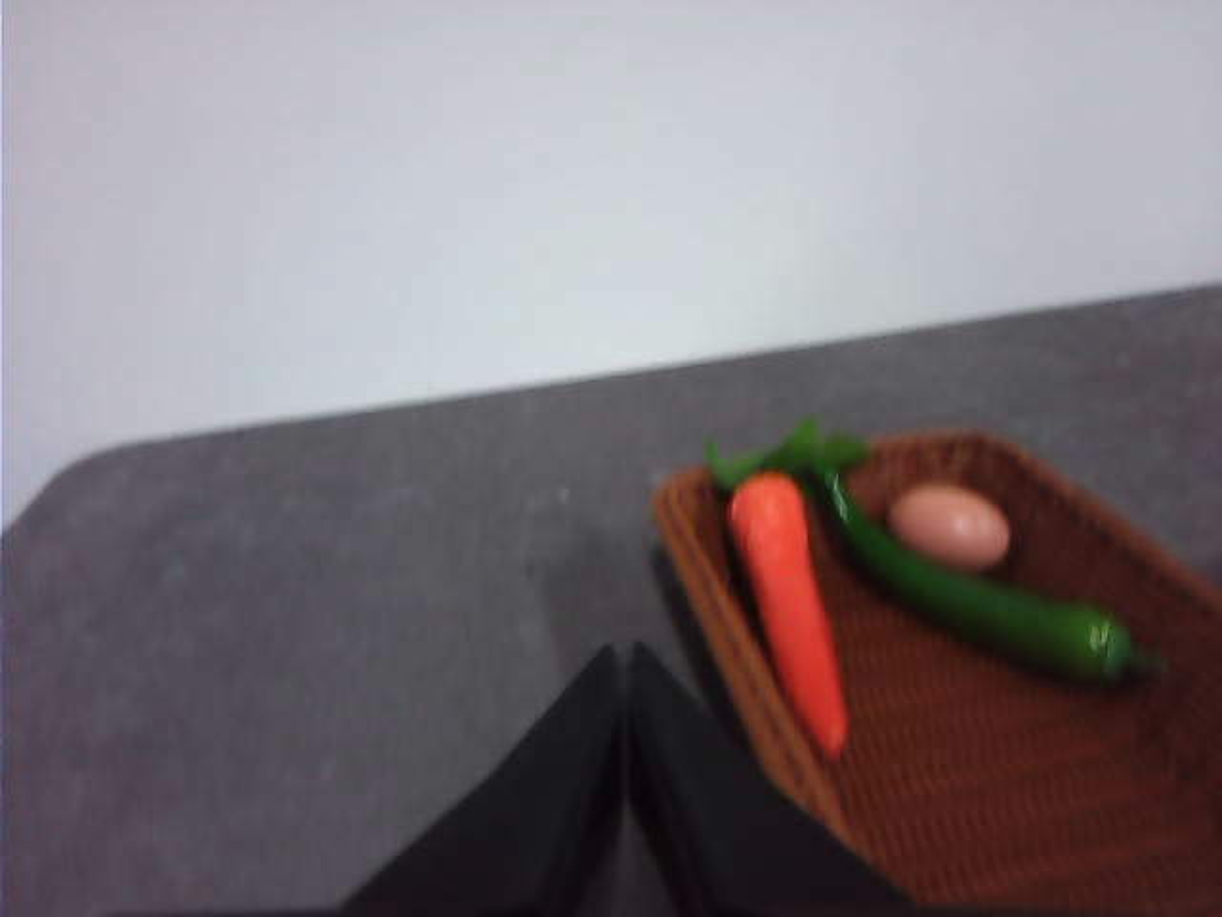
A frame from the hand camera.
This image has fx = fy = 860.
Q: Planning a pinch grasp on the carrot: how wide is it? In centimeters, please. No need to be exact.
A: 3 centimetres
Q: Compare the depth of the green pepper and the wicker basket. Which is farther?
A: The green pepper
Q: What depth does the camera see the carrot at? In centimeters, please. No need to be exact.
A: 38 centimetres
